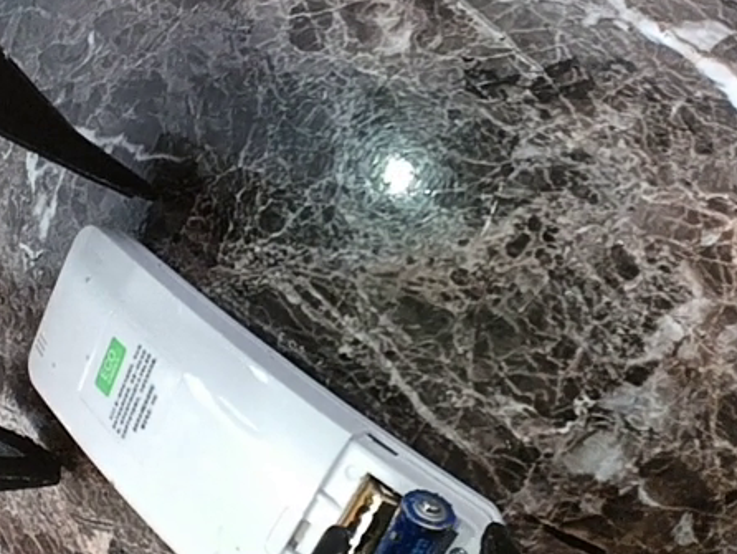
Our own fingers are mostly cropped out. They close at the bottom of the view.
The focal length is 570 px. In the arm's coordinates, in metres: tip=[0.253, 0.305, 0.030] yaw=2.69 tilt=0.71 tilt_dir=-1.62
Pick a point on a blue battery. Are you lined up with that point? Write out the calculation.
Blue battery: pixel (418, 536)
Where the gripper would land if it went straight down: (416, 546)
Offset right in the image ~ 0.001 m
Offset up in the image ~ 0.003 m
Image right, in the arm's axes = (cos(yaw), sin(yaw)) = (cos(2.69), sin(2.69)) = (-0.900, 0.436)
Image up, in the arm's axes = (-sin(yaw), cos(yaw)) = (-0.436, -0.900)
Move = offset right * image right + offset up * image up = 0.001 * (-0.900, 0.436) + 0.003 * (-0.436, -0.900) = (-0.002, -0.002) m
Target = tip + move = (0.253, 0.305) + (-0.002, -0.002) = (0.251, 0.303) m
Length of the move = sqrt((-0.002)**2 + (-0.002)**2) = 0.003 m
Lined up (within 0.02 m)? 0.003 < 0.02, so yes
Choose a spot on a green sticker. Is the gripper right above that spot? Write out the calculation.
Green sticker: pixel (118, 351)
Where the gripper would land if it went straight down: (416, 546)
Offset right in the image ~ -0.081 m
Offset up in the image ~ 0.035 m
Image right, in the arm's axes = (cos(yaw), sin(yaw)) = (cos(2.69), sin(2.69)) = (-0.900, 0.436)
Image up, in the arm's axes = (-sin(yaw), cos(yaw)) = (-0.436, -0.900)
Move = offset right * image right + offset up * image up = -0.081 * (-0.900, 0.436) + 0.035 * (-0.436, -0.900) = (0.058, -0.067) m
Target = tip + move = (0.253, 0.305) + (0.058, -0.067) = (0.311, 0.238) m
Length of the move = sqrt(0.058**2 + (-0.067)**2) = 0.089 m
Lined up (within 0.02 m)? 0.089 >= 0.02, so no
